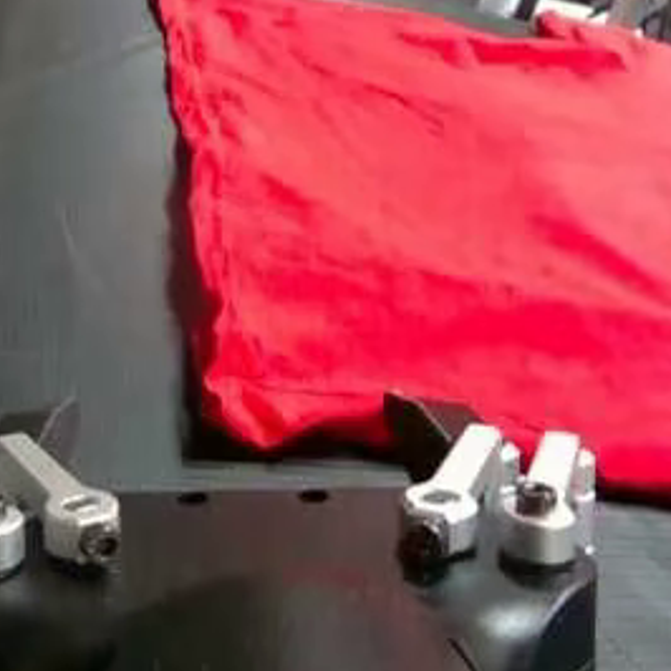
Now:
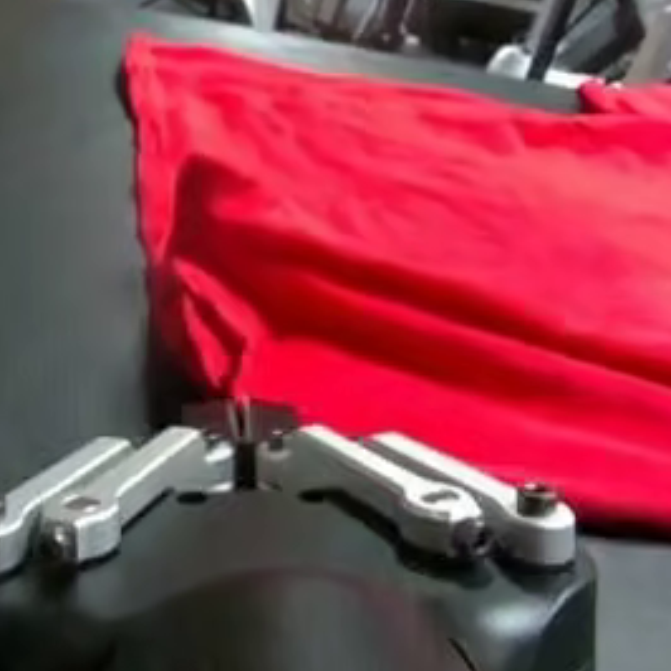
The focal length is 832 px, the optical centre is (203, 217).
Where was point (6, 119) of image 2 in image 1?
[59, 43]
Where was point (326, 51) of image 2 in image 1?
out of view
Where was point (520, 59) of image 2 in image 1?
out of view
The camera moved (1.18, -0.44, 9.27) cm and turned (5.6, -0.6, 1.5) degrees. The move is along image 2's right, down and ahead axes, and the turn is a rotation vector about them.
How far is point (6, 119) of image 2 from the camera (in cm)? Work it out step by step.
Same point in image 1: (59, 43)
Lens distortion: small
With the camera's turn undone = (59, 43) rotated by (-5.6, 0.6, -1.5) degrees = (67, 130)
Shift in x = 67 - 6 = 61 px
Pixels from centre = 67 - 203 = -136 px
Depth = (focal length · move right - pixels from centre · move ahead) / shift = (832 · 1.18 - (-136) · 9.27) / 61 = (981.76 - (-1260.72)) / 61 = 2242.48 / 61 = 36.8 cm
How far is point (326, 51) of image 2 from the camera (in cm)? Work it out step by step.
Same point in image 1: out of view, so can't triangulate
Depth by eye ≈ 55.9 cm
